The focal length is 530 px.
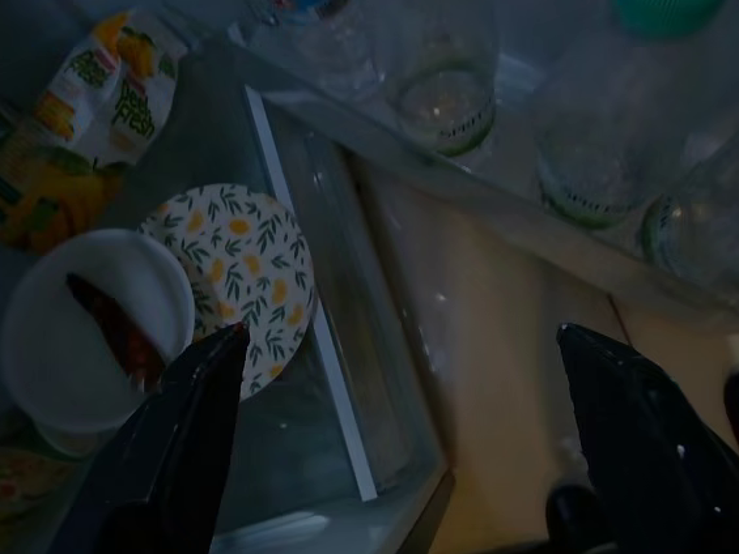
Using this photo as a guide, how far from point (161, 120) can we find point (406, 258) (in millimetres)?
318

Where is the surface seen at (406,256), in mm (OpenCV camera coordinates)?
(43, -24, 625)

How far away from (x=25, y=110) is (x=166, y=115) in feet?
0.344

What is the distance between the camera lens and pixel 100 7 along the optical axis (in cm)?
37.7

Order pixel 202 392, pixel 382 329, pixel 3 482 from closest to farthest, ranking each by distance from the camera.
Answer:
pixel 202 392 → pixel 3 482 → pixel 382 329

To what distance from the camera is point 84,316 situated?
13.88 inches

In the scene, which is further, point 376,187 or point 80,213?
point 376,187

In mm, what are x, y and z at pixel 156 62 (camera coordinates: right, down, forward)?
(-162, -164, 394)

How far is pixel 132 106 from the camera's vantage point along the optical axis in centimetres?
38.0

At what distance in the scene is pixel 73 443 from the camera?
0.333m

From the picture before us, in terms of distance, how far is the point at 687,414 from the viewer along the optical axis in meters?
0.077

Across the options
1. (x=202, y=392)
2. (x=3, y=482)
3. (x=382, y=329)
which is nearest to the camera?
(x=202, y=392)

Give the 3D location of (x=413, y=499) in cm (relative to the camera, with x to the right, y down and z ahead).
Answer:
(3.0, 14.9, 34.7)

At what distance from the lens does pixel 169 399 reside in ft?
0.262

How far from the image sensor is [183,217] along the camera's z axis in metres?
0.388

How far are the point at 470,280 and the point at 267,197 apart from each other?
0.305 metres

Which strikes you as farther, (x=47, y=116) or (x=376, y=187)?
(x=376, y=187)

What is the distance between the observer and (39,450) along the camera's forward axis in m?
0.324

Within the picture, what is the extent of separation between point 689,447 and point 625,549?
0.023 metres

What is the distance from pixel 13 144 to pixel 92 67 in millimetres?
76

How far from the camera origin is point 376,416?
0.410 m

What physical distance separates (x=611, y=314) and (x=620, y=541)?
53.0 centimetres
